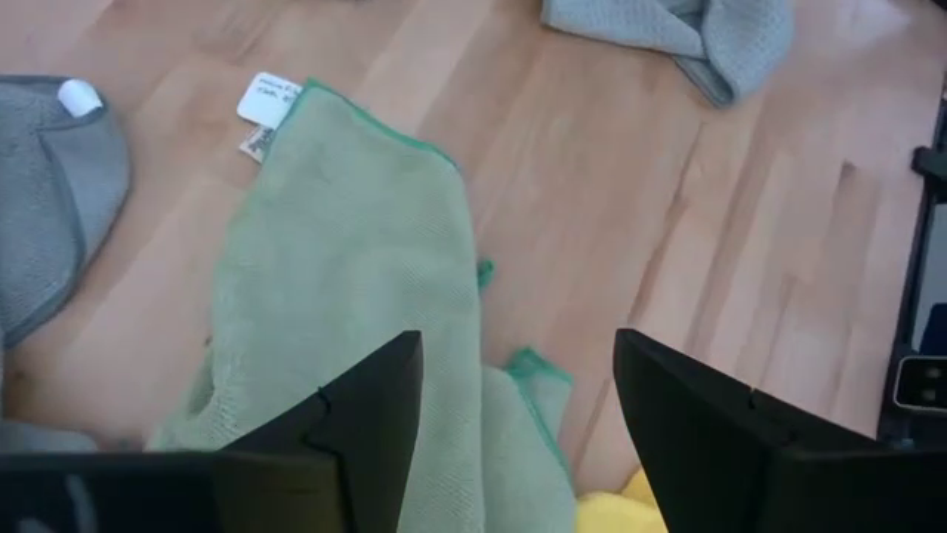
**Question:** how far left or right do the fingers have to go to be in line with the towel at (346, 267)
A) 8 cm right
B) 8 cm left
**Answer:** B

**Question:** How far past the fingertips, in the pointing direction, is the towel at (346, 267)?
A) 5 cm
B) 15 cm
C) 26 cm
D) 8 cm
**Answer:** B

**Question:** Do you know how far the fingertips are from the white care label at (271, 94)?
A) 62 cm
B) 40 cm
C) 26 cm
**Answer:** C

